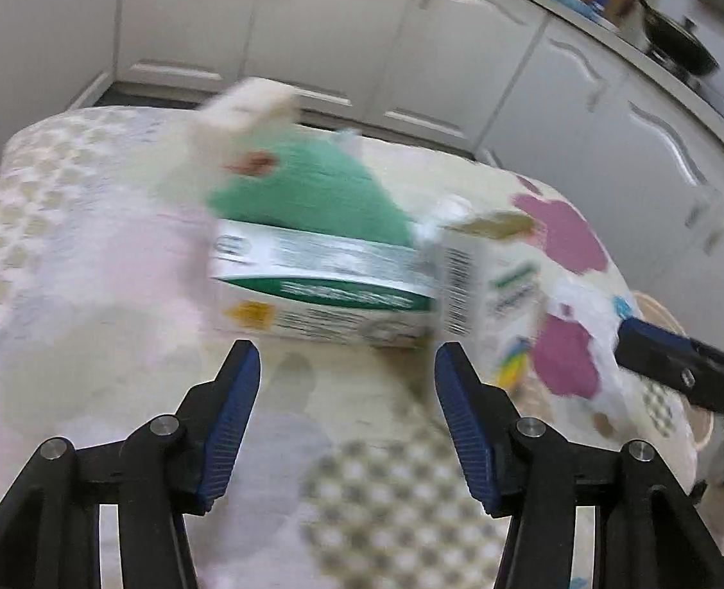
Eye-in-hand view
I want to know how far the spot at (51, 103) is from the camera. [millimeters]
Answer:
In camera coordinates, the spot at (51, 103) has a depth of 661 millimeters.
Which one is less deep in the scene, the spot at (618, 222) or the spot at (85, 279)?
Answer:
Between the spot at (618, 222) and the spot at (85, 279), the one that comes first in depth is the spot at (85, 279).
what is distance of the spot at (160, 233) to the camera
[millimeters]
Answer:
Along the camera's viewing axis, the spot at (160, 233) is 216 millimeters out.
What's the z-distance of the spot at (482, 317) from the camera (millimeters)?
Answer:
Measured from the camera, the spot at (482, 317) is 159 millimeters away.
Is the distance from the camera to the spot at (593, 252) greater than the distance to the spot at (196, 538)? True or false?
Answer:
true
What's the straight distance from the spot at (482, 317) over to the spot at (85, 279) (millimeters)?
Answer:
The vector from the spot at (482, 317) to the spot at (85, 279) has a length of 204 millimeters.
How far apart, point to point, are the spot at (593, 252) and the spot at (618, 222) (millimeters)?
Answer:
The real-world distance between the spot at (593, 252) and the spot at (618, 222) is approximately 581 millimeters.
